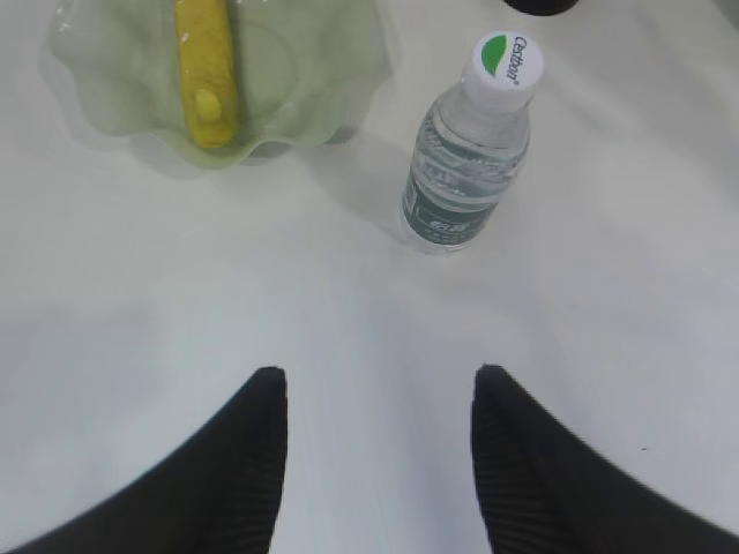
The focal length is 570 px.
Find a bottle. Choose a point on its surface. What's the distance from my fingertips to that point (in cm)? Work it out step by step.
Where the fingertips would meet: pixel (381, 407), depth ≈ 12.0 cm
Bottle: pixel (473, 133), depth ≈ 26.9 cm
Forward = object depth - fingertip depth = 26.9 - 12.0 = 14.9 cm
Right of the fingertips ≈ 4.7 cm
Down from the fingertips ≈ -9.1 cm
Total distance = √(forward² + right² + down²) = √(14.9² + 4.7² + (-9.1)²) = 18.1 cm
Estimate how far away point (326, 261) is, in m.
0.393
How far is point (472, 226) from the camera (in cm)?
34.8
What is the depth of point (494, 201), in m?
0.319
